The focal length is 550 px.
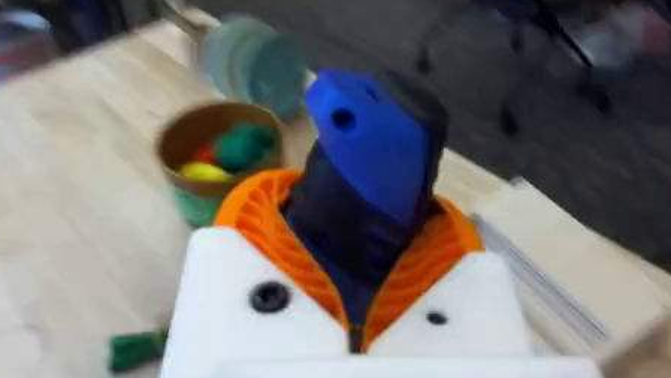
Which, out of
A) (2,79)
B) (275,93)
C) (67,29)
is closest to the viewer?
(275,93)

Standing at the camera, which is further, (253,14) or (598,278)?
(253,14)

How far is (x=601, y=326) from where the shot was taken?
46.0 centimetres

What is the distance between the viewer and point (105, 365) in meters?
0.505

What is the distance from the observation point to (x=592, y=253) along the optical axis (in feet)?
1.682

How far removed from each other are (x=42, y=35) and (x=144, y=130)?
1.256 ft

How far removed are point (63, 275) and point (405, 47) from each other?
2368 mm

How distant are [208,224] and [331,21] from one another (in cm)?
252.8

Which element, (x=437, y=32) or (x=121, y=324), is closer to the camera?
(x=121, y=324)

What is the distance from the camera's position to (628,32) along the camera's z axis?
2.521 meters

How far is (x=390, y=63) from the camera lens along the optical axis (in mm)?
2608

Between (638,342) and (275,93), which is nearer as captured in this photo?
(638,342)

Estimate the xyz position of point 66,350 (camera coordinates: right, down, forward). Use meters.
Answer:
(-0.246, 0.147, 0.517)

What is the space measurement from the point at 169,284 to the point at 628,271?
1.445 ft

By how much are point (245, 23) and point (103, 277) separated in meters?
0.367

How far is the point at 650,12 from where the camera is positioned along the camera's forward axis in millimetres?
2519

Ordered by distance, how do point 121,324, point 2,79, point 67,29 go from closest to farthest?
point 121,324
point 2,79
point 67,29

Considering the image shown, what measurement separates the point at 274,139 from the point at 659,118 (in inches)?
84.03

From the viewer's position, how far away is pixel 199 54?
85.5cm

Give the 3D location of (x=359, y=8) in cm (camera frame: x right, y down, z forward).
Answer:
(13.6, -103.0, 304.3)

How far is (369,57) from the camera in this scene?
8.672 feet

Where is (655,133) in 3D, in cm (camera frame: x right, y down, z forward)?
(126.7, -22.0, 212.5)

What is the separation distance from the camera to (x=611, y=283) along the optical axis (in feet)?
1.601
